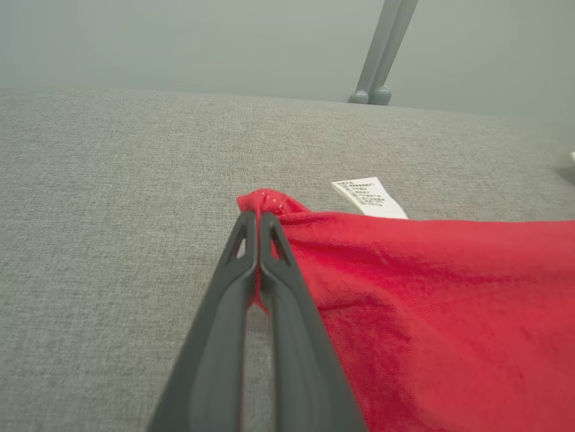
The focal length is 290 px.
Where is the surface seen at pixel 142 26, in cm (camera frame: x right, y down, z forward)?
(-23.4, -31.0, 43.4)

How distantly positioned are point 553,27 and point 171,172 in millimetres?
773

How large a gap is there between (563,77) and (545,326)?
2.530ft

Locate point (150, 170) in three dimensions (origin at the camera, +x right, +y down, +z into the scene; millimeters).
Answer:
(-86, -29, 175)

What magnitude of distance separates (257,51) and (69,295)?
50.4 centimetres

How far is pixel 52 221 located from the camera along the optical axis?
0.14m

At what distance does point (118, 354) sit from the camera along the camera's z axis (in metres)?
0.11

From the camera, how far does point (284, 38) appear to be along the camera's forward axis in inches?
19.45

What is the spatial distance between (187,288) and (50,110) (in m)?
0.20

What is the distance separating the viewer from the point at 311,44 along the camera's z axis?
0.51 meters

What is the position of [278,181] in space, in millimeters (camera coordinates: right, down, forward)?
(-6, -22, 186)

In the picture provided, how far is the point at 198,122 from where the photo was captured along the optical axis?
0.22 metres

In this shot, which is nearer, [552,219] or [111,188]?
[111,188]

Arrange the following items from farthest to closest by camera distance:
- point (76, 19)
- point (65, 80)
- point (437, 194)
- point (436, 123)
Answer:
point (65, 80), point (76, 19), point (436, 123), point (437, 194)

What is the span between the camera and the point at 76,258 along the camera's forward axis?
0.13 meters

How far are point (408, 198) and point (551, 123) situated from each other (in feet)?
0.92

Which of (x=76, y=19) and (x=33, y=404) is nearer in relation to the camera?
(x=33, y=404)

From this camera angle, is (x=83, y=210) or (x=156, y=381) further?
(x=83, y=210)

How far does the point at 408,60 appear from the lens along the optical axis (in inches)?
22.64

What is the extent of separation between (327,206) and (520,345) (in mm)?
113

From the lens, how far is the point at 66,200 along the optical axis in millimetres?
149

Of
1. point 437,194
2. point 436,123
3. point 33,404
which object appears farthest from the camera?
point 436,123

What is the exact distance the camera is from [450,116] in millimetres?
312
